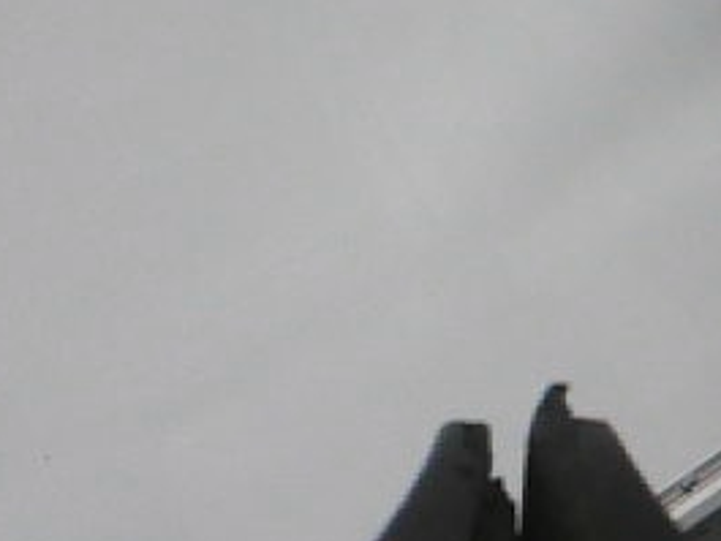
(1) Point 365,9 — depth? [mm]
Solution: 334 mm
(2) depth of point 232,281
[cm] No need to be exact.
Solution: 34 cm
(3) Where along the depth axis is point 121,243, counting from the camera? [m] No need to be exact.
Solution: 0.33 m
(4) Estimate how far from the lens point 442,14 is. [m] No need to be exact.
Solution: 0.34 m
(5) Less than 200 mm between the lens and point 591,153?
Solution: No
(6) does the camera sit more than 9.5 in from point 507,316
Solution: Yes
